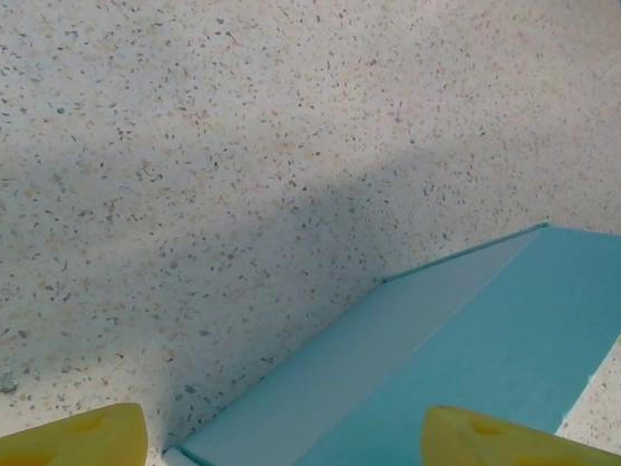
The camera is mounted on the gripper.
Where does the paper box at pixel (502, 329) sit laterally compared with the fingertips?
6.8 cm to the right
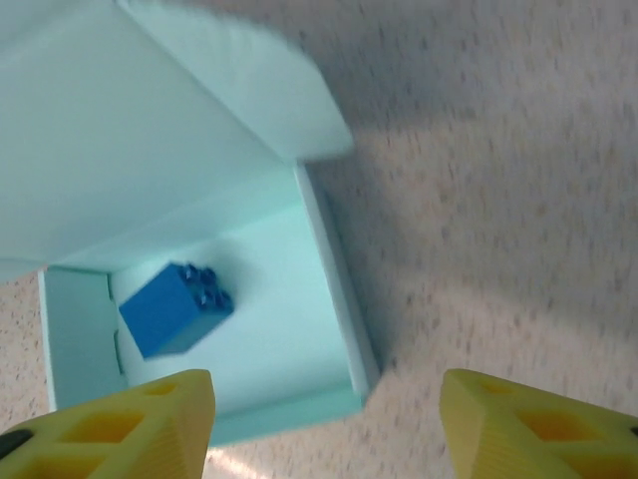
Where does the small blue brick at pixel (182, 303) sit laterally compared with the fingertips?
6.7 cm to the left
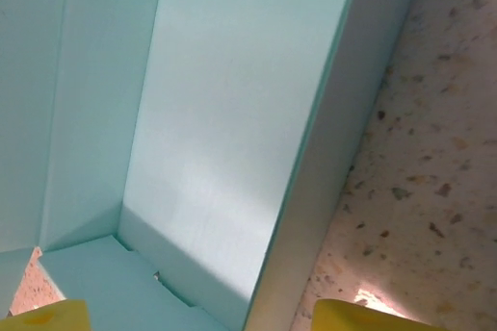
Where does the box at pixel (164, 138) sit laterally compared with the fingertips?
1.4 cm to the left
